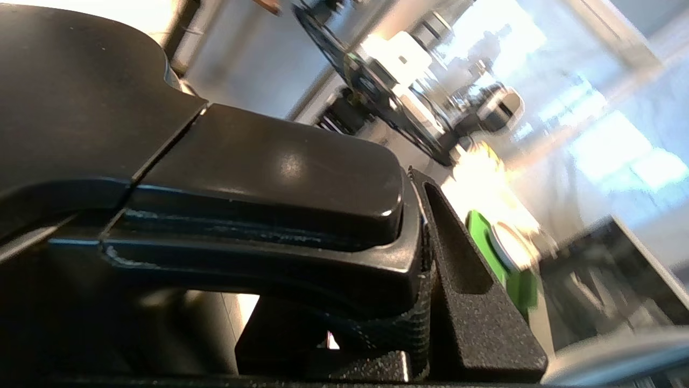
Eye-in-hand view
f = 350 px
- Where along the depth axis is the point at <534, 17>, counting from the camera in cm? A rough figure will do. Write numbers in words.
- one hundred forty-four centimetres
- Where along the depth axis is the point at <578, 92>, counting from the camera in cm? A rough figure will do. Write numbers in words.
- one hundred forty-five centimetres
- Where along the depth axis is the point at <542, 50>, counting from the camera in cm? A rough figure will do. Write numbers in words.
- one hundred forty-seven centimetres
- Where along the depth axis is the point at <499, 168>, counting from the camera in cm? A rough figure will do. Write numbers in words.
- one hundred thirty-five centimetres
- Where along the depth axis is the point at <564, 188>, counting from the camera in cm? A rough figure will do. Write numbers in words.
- one hundred fifteen centimetres
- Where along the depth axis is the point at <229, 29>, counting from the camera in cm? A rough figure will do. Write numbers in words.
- one hundred forty-eight centimetres
